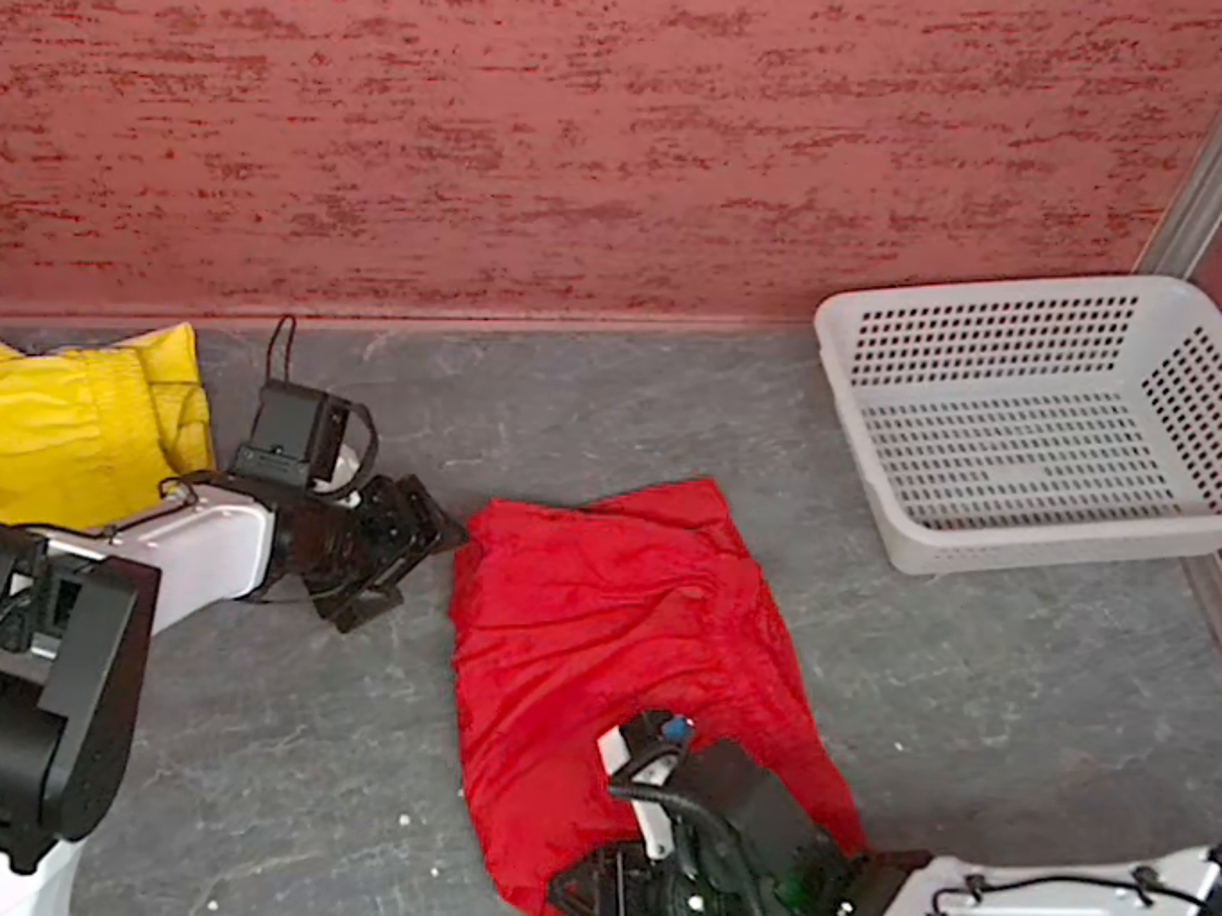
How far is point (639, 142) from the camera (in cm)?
110.3
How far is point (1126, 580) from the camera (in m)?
1.076
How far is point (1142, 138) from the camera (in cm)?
112.0
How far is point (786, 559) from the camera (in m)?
1.089
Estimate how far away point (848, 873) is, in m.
0.711
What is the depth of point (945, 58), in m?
1.047
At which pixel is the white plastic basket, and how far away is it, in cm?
(992, 428), 115.9 cm
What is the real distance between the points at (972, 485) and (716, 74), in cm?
41.6
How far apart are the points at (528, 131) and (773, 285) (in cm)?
30.3
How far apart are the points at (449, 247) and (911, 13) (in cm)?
43.7
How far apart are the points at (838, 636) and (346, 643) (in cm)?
39.2
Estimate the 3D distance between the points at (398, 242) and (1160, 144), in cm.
67.1
